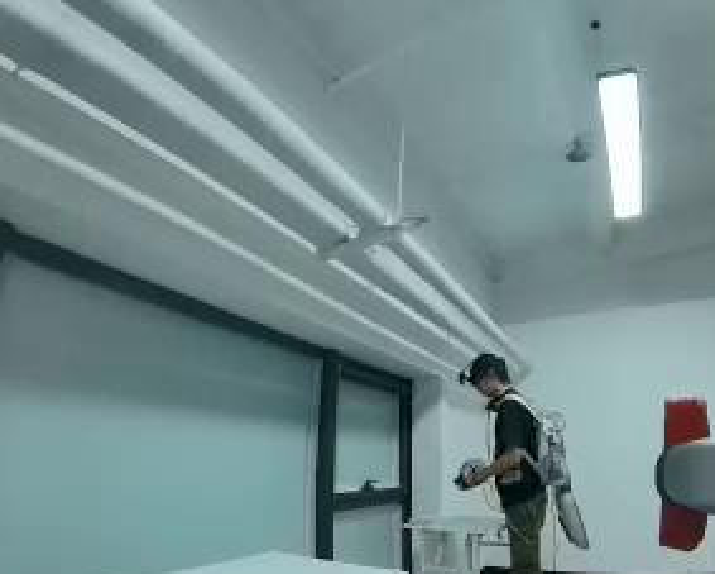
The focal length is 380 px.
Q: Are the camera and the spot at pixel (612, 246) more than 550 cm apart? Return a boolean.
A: False
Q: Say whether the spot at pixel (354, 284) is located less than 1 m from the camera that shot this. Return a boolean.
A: False
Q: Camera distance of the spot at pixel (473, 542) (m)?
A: 1.963 m.
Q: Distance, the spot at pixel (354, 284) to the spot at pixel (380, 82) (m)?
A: 1.272 m.
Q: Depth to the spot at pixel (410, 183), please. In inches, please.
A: 110.5 in.
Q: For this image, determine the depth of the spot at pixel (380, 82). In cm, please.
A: 233.6 cm.
